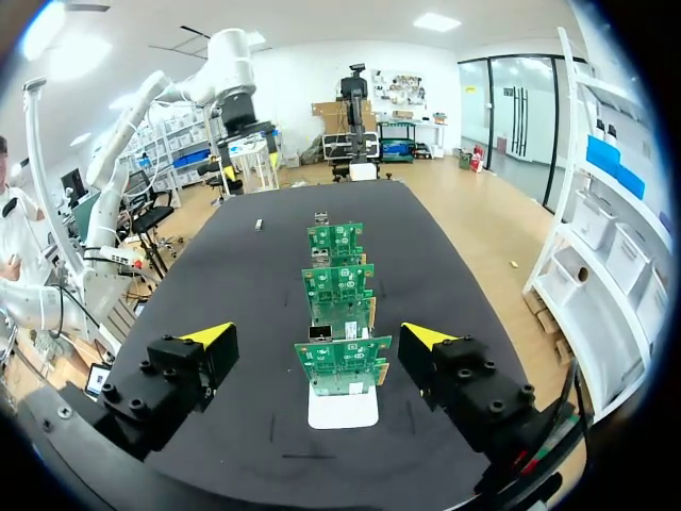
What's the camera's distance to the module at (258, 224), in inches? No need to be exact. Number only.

23

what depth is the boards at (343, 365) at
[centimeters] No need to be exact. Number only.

16

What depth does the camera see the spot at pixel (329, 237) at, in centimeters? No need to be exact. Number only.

27

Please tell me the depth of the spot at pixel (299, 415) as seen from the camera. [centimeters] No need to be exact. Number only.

21

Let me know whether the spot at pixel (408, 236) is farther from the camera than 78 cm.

no

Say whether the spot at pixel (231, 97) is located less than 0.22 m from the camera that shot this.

no

